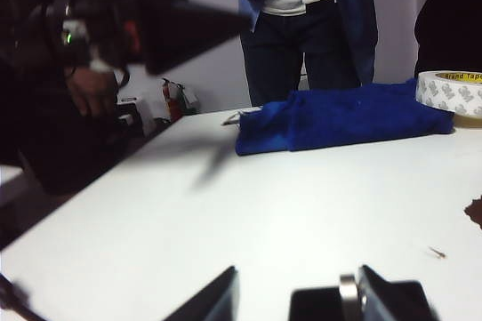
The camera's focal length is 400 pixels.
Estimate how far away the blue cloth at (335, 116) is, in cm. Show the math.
Actual size ~ 20.0 cm
Edges: (240, 127), (426, 106)
Size in the image = sqrt((426 - 240)**2 + (127 - 106)**2) = 187 px
Distance from the camera = focal length * actual size / size in the image = 400 * 20.0 / 187 = 42.8 cm
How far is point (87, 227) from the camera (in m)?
0.297
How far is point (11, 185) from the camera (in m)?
0.422
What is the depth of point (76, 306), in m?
0.211
